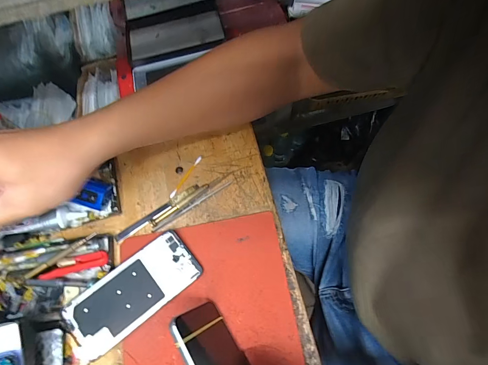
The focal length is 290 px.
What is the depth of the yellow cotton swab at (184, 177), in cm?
41.7
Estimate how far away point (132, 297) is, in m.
0.347
